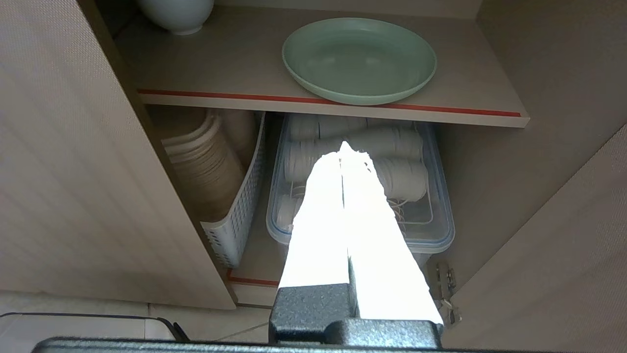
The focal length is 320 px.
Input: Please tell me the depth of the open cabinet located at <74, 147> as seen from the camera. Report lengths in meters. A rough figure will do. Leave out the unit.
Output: 0.30
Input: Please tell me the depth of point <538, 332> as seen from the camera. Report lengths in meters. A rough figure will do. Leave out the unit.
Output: 0.36
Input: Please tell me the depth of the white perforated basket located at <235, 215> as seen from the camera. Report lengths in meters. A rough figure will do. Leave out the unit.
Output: 0.58
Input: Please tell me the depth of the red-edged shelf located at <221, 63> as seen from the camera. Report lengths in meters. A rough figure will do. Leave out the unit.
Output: 0.43
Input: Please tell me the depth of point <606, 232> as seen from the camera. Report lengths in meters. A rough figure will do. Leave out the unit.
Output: 0.27
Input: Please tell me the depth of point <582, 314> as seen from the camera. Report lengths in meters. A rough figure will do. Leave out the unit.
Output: 0.30
